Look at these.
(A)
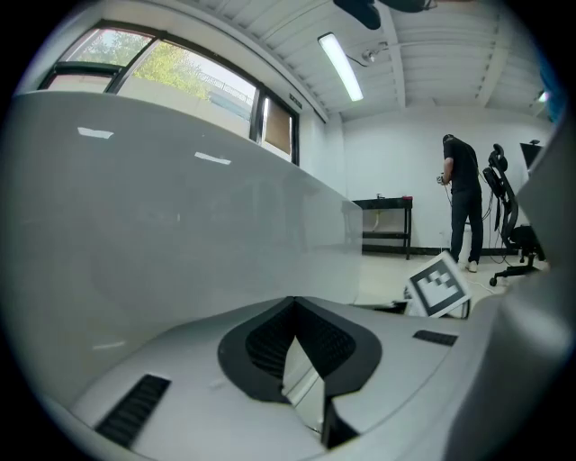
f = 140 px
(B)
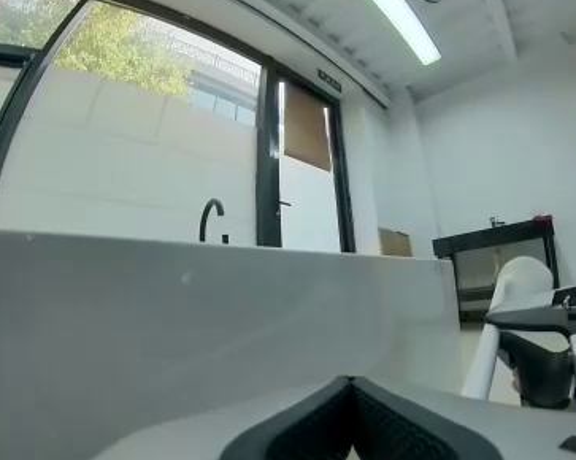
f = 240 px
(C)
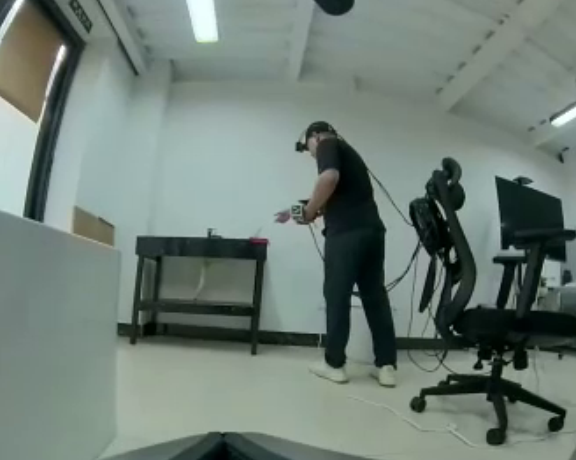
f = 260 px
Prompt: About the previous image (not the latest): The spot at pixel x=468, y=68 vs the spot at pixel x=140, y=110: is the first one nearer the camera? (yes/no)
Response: No.

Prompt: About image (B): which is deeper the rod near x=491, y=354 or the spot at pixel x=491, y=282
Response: the spot at pixel x=491, y=282

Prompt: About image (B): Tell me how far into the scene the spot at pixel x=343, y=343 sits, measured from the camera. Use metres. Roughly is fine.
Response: The spot at pixel x=343, y=343 sits about 0.3 m away.

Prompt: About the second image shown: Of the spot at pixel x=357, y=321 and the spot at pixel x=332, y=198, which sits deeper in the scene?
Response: The farther one is the spot at pixel x=332, y=198.

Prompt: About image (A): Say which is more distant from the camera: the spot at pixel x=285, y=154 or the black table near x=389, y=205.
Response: I think the spot at pixel x=285, y=154.

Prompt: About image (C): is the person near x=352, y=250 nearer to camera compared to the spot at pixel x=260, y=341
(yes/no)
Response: Yes.

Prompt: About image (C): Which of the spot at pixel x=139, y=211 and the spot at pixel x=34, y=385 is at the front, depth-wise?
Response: I'd say the spot at pixel x=34, y=385.

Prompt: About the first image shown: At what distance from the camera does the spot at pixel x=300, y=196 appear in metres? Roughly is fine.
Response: Roughly 0.3 m from the viewpoint.

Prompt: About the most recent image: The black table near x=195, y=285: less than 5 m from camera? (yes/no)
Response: Yes.

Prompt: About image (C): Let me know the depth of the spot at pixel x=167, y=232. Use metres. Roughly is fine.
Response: It's roughly 2.3 m from the lens.

